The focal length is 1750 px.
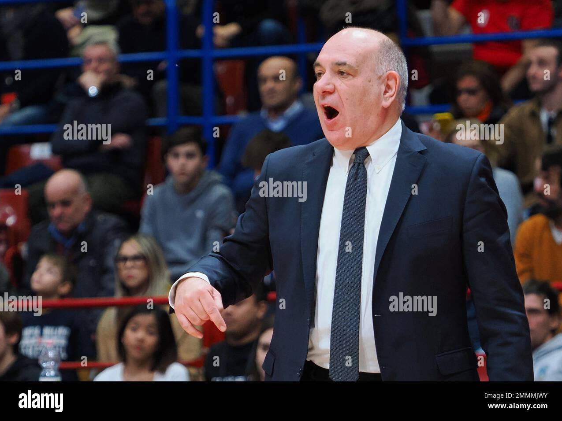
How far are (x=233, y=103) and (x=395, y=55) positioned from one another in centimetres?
716

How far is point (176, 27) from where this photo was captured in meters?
10.4

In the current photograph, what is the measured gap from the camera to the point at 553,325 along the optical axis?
6761 mm

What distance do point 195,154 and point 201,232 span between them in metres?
0.47

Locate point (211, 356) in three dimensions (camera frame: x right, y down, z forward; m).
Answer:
(-0.29, 0.60, 7.19)

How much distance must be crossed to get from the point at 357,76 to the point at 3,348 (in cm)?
377

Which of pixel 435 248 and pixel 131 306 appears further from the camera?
pixel 131 306

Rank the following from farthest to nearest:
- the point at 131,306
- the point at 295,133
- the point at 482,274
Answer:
1. the point at 295,133
2. the point at 131,306
3. the point at 482,274

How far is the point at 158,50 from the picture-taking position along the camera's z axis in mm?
10931

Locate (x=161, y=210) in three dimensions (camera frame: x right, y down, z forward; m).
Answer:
(-0.61, 0.00, 8.97)

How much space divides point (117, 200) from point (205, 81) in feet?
3.72

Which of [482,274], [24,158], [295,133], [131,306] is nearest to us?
[482,274]

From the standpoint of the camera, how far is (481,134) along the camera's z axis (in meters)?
8.22

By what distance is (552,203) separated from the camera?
7.65 metres

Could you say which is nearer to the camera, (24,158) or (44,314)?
(44,314)

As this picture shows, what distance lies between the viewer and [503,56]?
32.0 feet

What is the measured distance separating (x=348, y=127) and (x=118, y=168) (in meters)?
6.07

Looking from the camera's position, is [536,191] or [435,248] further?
[536,191]

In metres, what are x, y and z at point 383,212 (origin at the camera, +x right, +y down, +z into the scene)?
(0.22, 0.00, 3.71)

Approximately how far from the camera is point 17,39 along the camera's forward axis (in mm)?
11869

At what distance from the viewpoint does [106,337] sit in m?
7.74

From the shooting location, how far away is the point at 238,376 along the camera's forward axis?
702 centimetres

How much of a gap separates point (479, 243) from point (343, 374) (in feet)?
1.27
